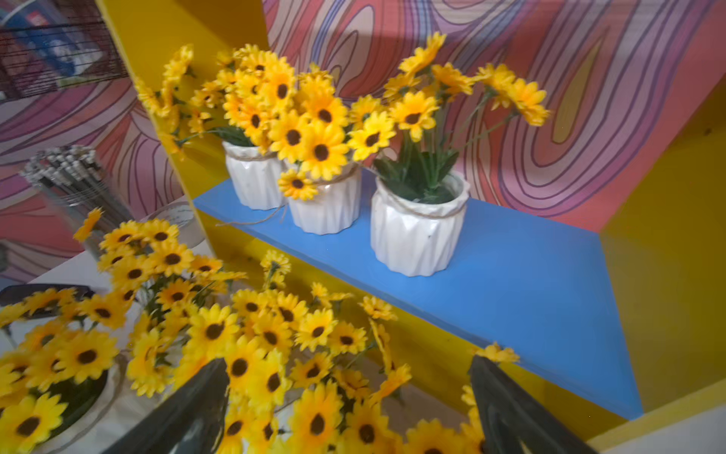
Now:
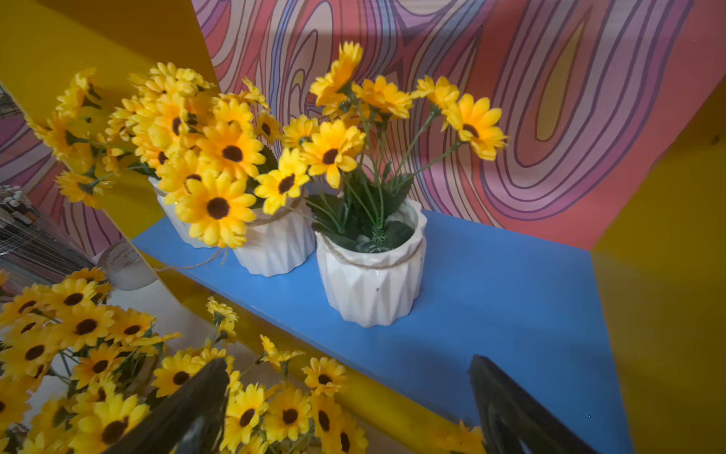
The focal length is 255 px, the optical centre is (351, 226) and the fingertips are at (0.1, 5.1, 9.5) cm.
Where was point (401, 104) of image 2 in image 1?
[467, 84]
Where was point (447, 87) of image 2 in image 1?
[505, 72]
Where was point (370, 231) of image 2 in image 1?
[422, 192]
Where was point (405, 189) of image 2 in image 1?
[451, 161]
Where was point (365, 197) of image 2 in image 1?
[424, 161]
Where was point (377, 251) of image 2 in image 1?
[433, 203]
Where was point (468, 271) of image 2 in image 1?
[494, 242]
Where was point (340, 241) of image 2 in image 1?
[402, 193]
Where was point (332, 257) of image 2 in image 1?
[391, 209]
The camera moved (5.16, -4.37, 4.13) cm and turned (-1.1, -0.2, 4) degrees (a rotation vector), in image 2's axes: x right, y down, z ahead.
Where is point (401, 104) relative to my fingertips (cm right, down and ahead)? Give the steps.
In image 1: (467, 84)
Lens distortion: small
Without the rotation = (467, 84) rotated by (1.1, 0.2, -4) degrees = (459, 69)
Disparity in x = 459 - 401 = 58 px
Pixels from centre = 459 - 351 = 108 px
Depth = (focal length · move right - pixels from centre · move ahead) / disparity = (255 · 5.16 - 108 · 4.13) / 58 = (1315.8 - 446.04) / 58 = 869.76 / 58 = 15.0 cm
Right of the camera ≈ 3.0 cm
Down from the camera ≈ -6.8 cm
From the fingertips = (right, down, depth) - fingertips = (3.0, -6.8, 15.0) - (0.1, 5.1, 9.5) = (2.9, -11.9, 5.5) cm
Would closing now pinch that exact spot? no
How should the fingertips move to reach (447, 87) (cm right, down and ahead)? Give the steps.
In image 1: (505, 72)
Lens distortion: small
Without the rotation = (505, 72) rotated by (1.1, 0.2, -4) degrees = (497, 54)
Disparity in x = 497 - 447 = 50 px
Pixels from centre = 497 - 351 = 146 px
Depth = (focal length · move right - pixels from centre · move ahead) / disparity = (255 · 5.16 - 146 · 4.13) / 50 = (1315.8 - 602.98) / 50 = 712.82 / 50 = 14.3 cm
Right of the camera ≈ 5.4 cm
Down from the camera ≈ -7.3 cm
From the fingertips = (right, down, depth) - fingertips = (5.4, -7.3, 14.3) - (0.1, 5.1, 9.5) = (5.3, -12.4, 4.8) cm
Would closing now pinch that exact spot? no
